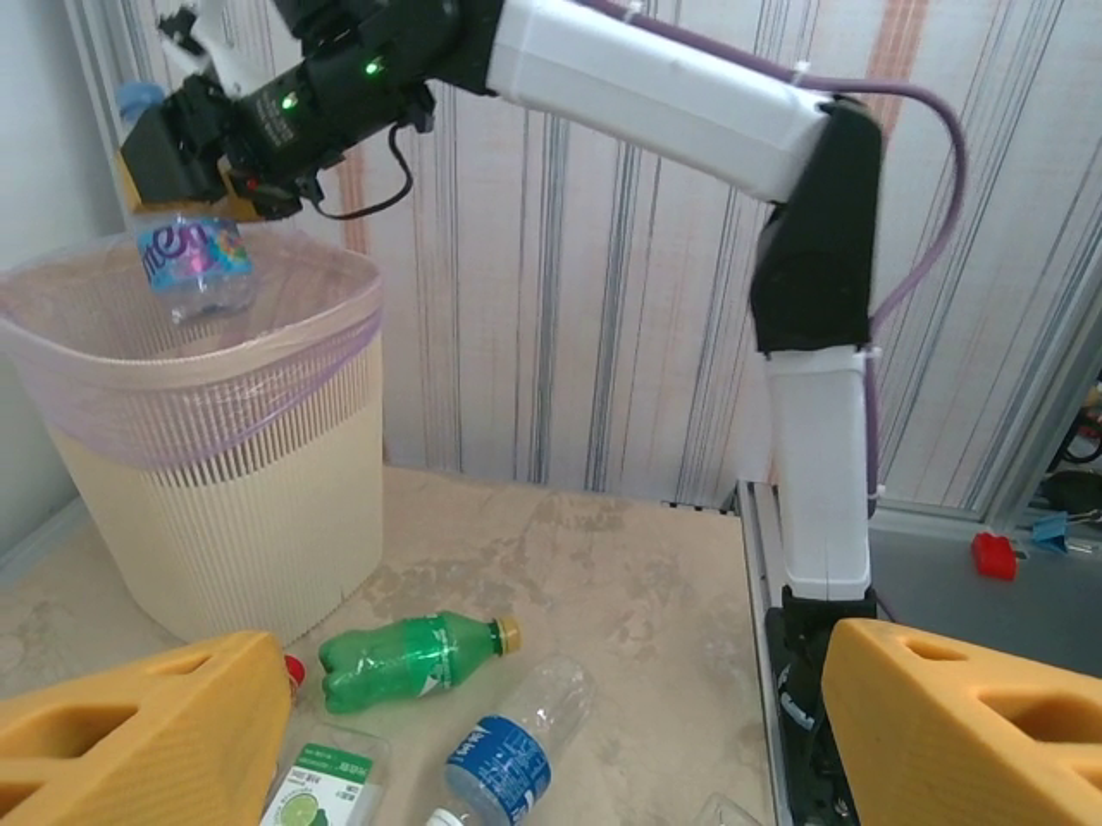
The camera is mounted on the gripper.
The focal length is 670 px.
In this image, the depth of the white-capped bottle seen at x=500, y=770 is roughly four hundred thirty-nine millimetres.
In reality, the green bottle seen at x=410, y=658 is fifty-eight millimetres wide.
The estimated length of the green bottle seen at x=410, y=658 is one hundred fifty-eight millimetres.
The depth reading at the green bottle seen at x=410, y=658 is five hundred twenty-four millimetres.
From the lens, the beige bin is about four hundred fifty millimetres away.
